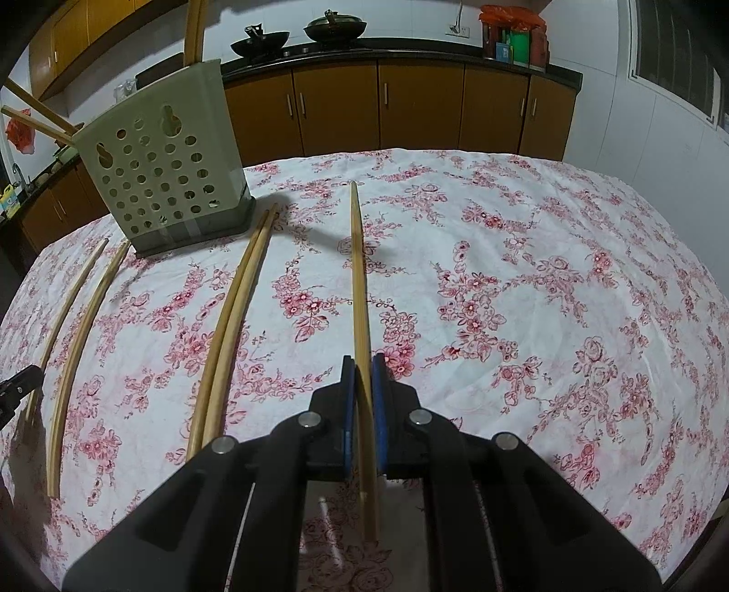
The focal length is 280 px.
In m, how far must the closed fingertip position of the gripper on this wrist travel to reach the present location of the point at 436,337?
0.043

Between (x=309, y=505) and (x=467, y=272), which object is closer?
(x=309, y=505)

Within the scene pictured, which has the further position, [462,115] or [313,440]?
[462,115]

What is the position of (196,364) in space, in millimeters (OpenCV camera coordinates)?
(-96, 39, 138)

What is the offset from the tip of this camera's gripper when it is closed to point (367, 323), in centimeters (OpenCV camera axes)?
(0.2, -2.2, 2.2)

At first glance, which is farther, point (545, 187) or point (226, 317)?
point (545, 187)

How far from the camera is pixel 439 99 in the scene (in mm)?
1063

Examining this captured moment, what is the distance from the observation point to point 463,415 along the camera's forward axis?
0.375 feet

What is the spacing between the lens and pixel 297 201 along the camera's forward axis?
24.1 centimetres

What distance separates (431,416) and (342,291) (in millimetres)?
106

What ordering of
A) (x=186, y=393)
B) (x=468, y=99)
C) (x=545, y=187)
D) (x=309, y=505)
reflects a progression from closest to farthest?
1. (x=309, y=505)
2. (x=186, y=393)
3. (x=545, y=187)
4. (x=468, y=99)

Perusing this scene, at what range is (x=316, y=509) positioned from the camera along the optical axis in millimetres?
91

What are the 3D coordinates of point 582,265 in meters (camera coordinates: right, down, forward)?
(0.177, -0.026, 0.174)

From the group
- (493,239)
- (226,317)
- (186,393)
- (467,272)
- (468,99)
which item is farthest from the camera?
(468,99)

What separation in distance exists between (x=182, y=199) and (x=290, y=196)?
10.3cm

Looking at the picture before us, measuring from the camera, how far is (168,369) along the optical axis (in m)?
0.135

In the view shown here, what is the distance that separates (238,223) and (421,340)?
6.88 inches

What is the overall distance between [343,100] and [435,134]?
0.489m

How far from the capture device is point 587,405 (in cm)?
10.5

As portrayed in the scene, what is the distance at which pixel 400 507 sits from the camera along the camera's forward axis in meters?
0.090

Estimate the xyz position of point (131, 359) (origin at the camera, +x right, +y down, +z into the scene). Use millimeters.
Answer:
(-155, 42, 137)

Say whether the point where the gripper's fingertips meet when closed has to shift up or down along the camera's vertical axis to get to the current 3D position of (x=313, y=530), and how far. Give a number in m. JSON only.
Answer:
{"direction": "down", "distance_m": 0.060}

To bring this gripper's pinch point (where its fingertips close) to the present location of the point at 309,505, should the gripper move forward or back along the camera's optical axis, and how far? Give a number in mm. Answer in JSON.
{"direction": "back", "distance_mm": 37}

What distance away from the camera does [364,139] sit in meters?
1.219

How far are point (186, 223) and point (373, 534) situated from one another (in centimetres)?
25.0

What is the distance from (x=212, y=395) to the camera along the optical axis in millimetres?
120

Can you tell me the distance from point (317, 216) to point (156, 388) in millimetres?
177
